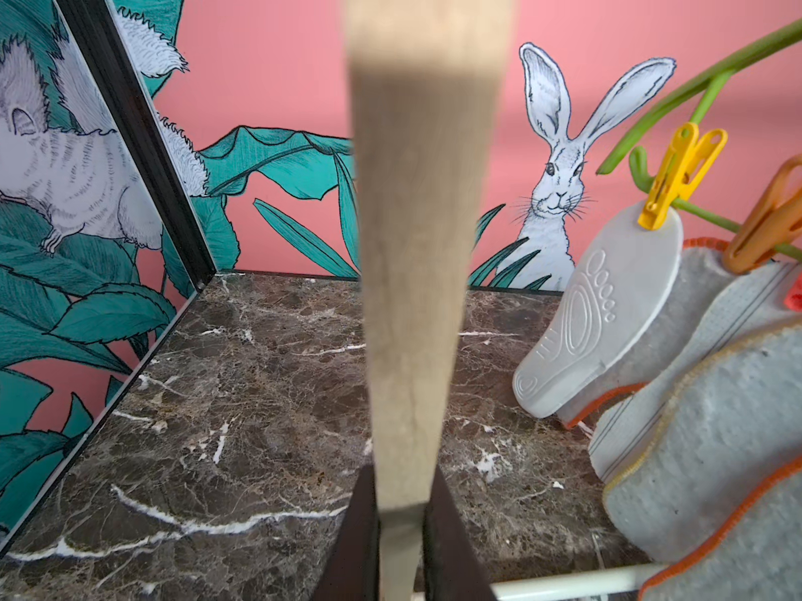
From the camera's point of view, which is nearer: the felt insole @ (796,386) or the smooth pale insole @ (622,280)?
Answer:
The felt insole.
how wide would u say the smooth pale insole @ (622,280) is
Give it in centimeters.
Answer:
6.6 cm.
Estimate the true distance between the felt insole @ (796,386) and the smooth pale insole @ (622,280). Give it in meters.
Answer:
0.091 m.
